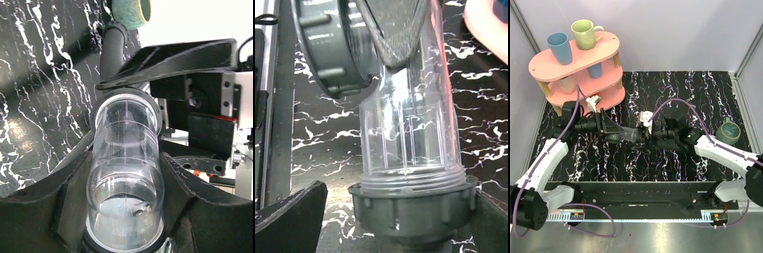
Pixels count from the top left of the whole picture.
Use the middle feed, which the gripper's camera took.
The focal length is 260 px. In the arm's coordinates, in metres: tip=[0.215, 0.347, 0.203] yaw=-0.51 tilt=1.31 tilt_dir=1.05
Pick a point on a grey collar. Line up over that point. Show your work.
Grey collar: at (409, 218)
Going straight down, the gripper lands at: (392, 192)
Gap right in the picture ≈ 0.006 m
Gap up in the picture ≈ -0.022 m
Picture right, in the arm's axes = (cos(yaw), sin(yaw)) = (cos(-0.51), sin(-0.51)) = (0.873, -0.488)
Picture up, in the arm's axes = (-sin(yaw), cos(yaw)) = (0.488, 0.873)
Move = gap right · picture right + gap up · picture up = 0.006 · (0.873, -0.488) + (-0.022) · (0.488, 0.873) = (-0.005, -0.022) m
Target = tip + move = (0.215, 0.347) + (-0.005, -0.022) = (0.210, 0.325) m
Distance to move = √((-0.005)² + (-0.022)²) = 0.023 m
Lined up already (within 0.02 m)? 0.023 ≥ 0.02, so no
